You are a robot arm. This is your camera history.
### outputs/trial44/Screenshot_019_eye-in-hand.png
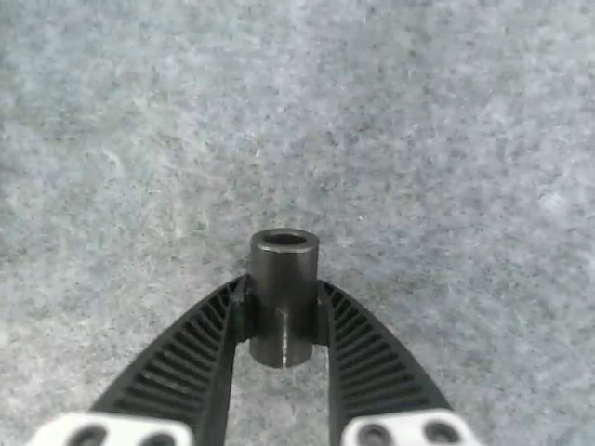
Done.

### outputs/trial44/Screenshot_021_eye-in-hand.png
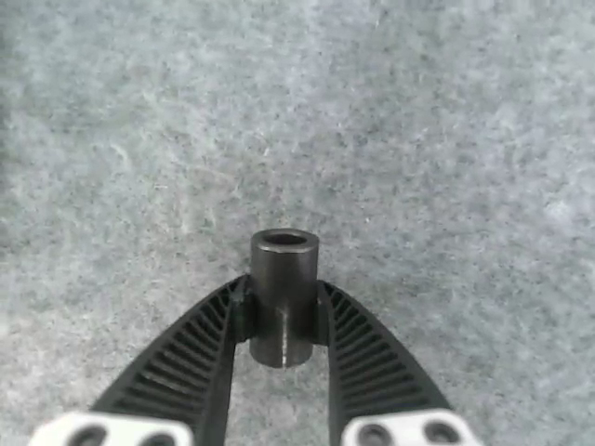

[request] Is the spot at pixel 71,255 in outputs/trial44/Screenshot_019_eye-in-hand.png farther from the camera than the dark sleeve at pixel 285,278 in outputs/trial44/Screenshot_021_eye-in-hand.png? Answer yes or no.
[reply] yes
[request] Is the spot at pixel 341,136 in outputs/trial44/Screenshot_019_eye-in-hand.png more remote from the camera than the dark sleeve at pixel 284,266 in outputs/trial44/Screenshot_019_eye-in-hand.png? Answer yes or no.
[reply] yes
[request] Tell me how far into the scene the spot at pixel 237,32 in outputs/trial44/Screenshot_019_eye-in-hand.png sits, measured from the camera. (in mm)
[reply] approximately 145 mm
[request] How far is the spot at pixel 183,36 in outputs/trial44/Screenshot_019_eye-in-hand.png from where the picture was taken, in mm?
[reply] approximately 146 mm
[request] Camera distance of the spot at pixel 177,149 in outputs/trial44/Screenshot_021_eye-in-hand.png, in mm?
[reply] approximately 144 mm
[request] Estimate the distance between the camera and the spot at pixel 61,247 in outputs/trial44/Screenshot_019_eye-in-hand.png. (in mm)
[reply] approximately 146 mm
